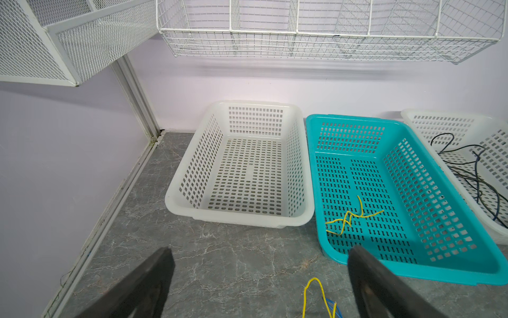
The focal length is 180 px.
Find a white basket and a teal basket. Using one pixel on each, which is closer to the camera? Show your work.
White basket: pixel (242, 180), depth: about 46.5 cm
Teal basket: pixel (427, 237), depth: about 34.8 cm
Compare the depths: 34.8 < 46.5
Closer to the camera: teal basket
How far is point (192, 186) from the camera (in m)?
0.385
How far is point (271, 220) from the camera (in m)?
0.289
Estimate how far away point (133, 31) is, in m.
0.305
